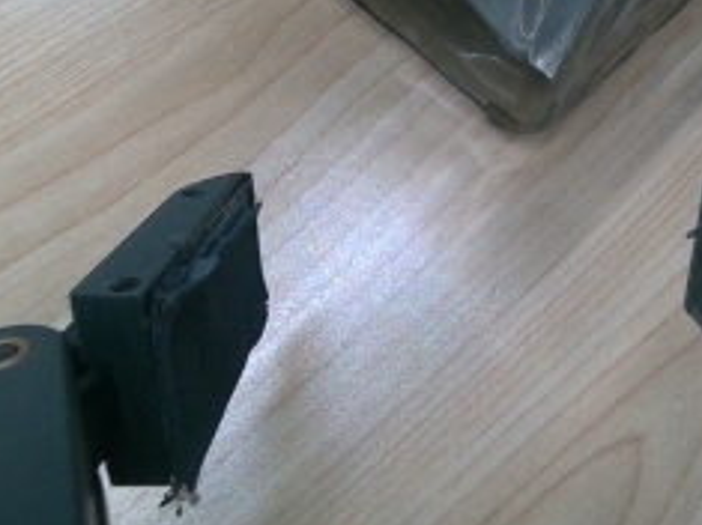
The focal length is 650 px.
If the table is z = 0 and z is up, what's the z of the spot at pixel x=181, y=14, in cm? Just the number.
0.0
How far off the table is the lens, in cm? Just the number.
13.1
